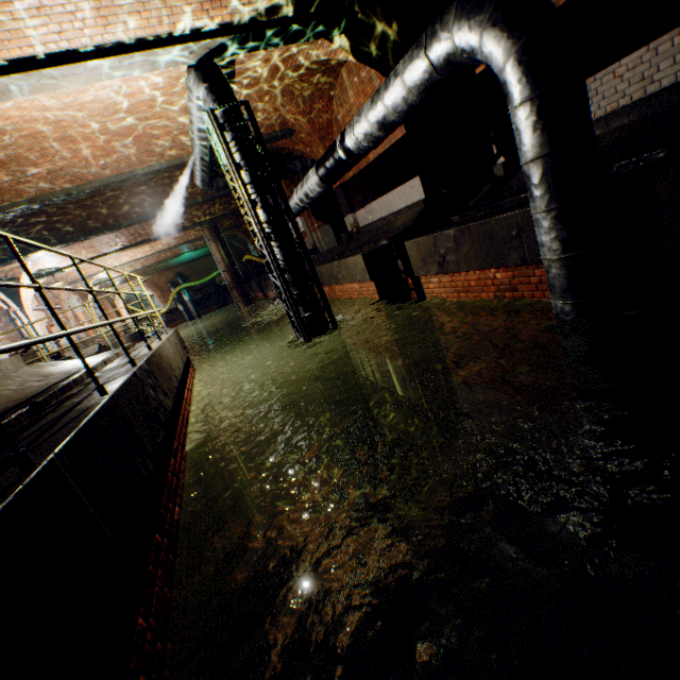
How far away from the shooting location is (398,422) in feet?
31.1

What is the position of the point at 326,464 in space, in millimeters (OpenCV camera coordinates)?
(-375, 3528, 9609)

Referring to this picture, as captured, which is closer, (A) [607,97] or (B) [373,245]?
(A) [607,97]

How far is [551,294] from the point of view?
150 inches

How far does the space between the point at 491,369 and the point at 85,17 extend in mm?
8067

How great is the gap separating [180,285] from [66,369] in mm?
33849

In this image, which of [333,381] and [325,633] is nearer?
[325,633]

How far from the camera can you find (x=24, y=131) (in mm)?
6898

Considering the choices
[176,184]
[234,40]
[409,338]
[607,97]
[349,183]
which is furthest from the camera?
[176,184]

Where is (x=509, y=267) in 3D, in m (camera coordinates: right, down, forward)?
(2.28, -0.98, 4.57)

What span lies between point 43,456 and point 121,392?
4.20 feet

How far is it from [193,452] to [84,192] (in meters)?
9.15

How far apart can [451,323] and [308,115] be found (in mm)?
8367

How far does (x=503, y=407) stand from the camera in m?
6.10

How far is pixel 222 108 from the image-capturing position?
239 inches

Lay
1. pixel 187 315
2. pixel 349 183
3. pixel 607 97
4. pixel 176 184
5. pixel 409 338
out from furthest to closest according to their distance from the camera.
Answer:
pixel 187 315, pixel 176 184, pixel 349 183, pixel 409 338, pixel 607 97

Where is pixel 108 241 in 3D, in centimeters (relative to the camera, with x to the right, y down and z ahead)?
(-1158, -492, 1703)

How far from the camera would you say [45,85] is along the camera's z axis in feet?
17.4

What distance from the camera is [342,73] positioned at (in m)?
9.57

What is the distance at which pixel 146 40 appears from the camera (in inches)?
213

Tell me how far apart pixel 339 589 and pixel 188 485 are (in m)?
3.66

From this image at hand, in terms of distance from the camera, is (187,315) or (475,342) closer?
(475,342)

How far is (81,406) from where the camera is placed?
265 cm
